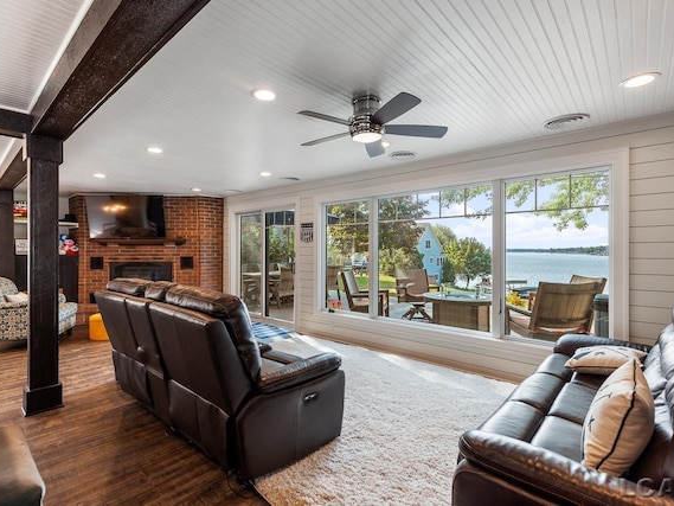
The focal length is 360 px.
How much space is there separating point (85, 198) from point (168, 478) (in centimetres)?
583

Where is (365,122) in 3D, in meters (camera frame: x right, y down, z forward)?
(0.20, -0.90, 2.51)

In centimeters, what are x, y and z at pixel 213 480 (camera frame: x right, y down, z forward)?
(-72, 133, 208)

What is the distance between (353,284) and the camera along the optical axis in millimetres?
5422

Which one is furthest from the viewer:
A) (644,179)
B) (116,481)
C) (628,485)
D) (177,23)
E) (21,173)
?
(21,173)

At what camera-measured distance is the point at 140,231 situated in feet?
21.1

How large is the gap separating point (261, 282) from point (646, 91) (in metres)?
5.75

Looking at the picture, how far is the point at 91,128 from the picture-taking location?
3.13 metres

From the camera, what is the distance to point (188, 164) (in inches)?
175

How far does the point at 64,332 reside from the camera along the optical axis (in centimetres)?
517

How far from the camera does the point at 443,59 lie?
7.03 ft

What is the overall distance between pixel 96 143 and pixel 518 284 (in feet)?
15.2

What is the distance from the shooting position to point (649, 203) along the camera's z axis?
121 inches

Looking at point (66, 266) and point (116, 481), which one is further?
point (66, 266)

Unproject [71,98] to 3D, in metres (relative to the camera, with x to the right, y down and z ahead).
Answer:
(-1.59, -0.92, 2.11)

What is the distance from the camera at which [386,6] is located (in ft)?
5.40

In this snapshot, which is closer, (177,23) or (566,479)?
(566,479)

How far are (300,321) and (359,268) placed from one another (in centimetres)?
140

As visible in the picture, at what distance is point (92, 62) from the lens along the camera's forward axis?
1687 millimetres

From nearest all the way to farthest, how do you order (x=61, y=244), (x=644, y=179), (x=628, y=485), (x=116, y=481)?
(x=628, y=485) < (x=116, y=481) < (x=644, y=179) < (x=61, y=244)

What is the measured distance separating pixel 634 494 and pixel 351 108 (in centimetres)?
260

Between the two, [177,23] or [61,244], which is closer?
[177,23]

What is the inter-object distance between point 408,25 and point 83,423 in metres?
3.45
